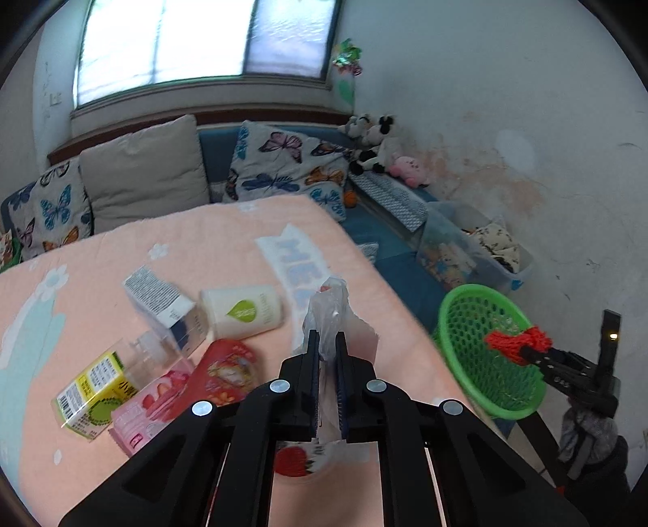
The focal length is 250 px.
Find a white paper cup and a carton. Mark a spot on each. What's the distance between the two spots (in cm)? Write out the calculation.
White paper cup: pixel (243, 309), depth ~ 24.8 cm
Carton: pixel (162, 300), depth ~ 22.7 cm
Difference across the image ~ 9.0 cm
Depth difference = 24.8 - 22.7 = 2.1 cm
Distance = sqrt(difference across the image**2 + depth difference**2) = sqrt(9.0**2 + 2.1**2) = 9.2 cm
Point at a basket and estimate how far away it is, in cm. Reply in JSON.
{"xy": [465, 320], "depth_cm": 47.0}
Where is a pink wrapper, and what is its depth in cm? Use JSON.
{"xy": [150, 410], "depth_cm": 16.8}
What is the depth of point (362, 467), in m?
0.192
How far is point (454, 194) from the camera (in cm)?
102.5
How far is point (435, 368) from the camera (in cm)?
28.9
